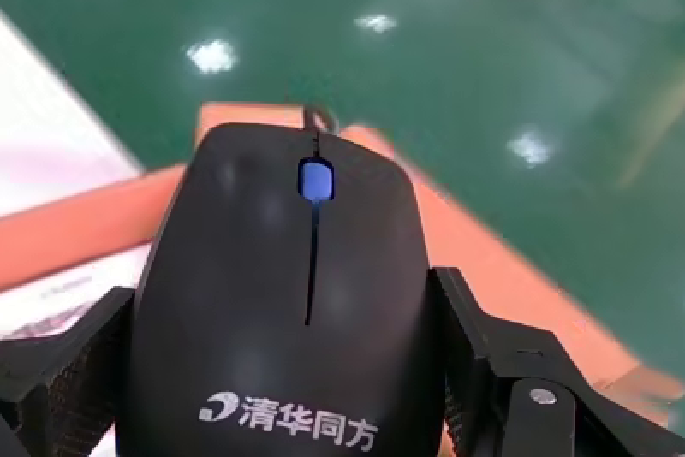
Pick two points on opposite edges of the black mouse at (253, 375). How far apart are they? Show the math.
True span ≈ 5.7 cm
Opposite edges: (128, 364), (442, 394)
Apparent span = √((442 - 128)² + (394 - 364)²) = 315 px
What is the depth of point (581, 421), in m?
0.115
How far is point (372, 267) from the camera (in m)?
0.135
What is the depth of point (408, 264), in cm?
14.2
